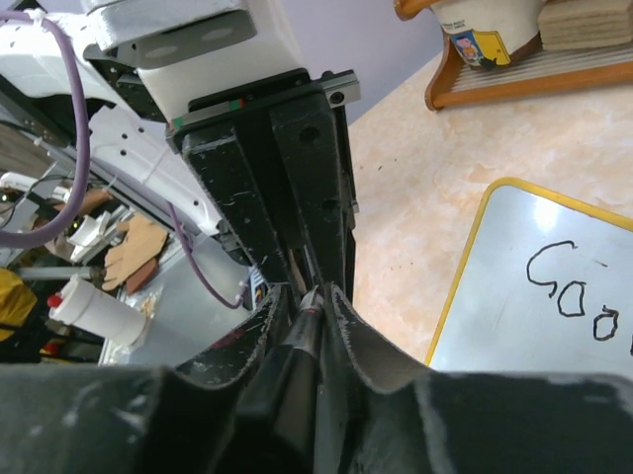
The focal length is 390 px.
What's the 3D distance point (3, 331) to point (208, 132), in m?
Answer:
2.649 m
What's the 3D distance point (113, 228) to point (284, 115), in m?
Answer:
1.353 m
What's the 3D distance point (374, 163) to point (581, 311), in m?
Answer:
0.454 m
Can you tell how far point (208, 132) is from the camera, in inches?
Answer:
5.7 in
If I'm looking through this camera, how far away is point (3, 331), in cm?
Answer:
211.5 cm
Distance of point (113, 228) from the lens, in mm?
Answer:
1314 mm
